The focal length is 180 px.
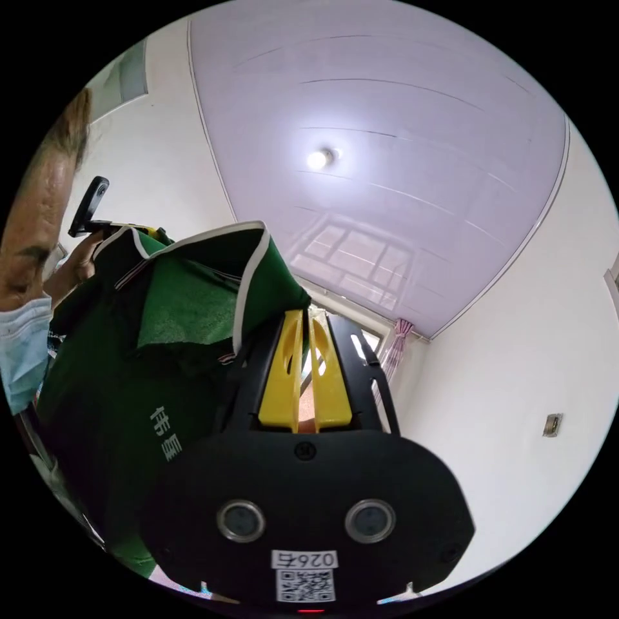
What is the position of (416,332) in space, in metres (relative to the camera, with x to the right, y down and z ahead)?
(1.697, 0.295, 2.579)

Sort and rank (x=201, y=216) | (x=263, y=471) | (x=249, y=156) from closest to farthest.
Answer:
(x=263, y=471)
(x=249, y=156)
(x=201, y=216)

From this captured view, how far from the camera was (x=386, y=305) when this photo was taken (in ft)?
8.60

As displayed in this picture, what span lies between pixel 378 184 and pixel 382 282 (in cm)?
128.3

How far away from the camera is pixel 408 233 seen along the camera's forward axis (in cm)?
155.2

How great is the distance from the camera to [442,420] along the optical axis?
120.9 centimetres

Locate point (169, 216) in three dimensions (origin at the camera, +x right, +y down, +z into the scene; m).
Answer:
(-2.164, -1.504, 2.084)

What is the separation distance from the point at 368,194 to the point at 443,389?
82.13 inches

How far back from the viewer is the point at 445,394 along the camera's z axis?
138.5 centimetres

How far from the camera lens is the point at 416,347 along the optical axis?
247.5cm

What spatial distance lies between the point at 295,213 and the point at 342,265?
99.7cm

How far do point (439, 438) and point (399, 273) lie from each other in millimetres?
1818

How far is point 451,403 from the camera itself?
1225mm

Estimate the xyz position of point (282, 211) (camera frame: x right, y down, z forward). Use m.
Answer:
(-0.384, -1.487, 2.407)

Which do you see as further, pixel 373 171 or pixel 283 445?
pixel 373 171

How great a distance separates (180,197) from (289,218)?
5.936 feet

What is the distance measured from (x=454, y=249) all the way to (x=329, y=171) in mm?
1446

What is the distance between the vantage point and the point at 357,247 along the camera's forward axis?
2.15 m

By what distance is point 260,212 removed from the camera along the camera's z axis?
8.837 ft

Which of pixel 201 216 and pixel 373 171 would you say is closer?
pixel 373 171

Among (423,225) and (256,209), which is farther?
(256,209)

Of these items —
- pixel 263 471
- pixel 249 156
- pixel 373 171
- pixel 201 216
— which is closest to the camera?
pixel 263 471

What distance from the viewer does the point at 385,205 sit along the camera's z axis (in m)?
1.48
